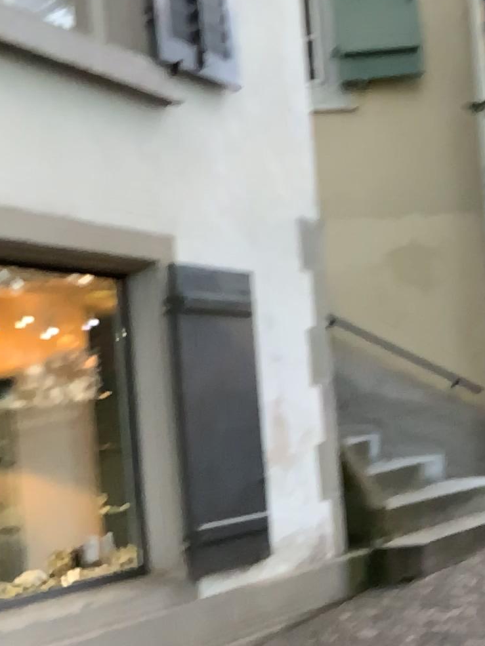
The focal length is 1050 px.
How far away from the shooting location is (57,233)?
4.35m

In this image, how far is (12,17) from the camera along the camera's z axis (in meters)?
4.18

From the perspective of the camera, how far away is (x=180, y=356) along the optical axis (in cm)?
490

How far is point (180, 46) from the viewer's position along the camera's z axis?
5.04 metres

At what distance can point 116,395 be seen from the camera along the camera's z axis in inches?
191

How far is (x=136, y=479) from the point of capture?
4.76 meters

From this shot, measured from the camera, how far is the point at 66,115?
4.47 metres
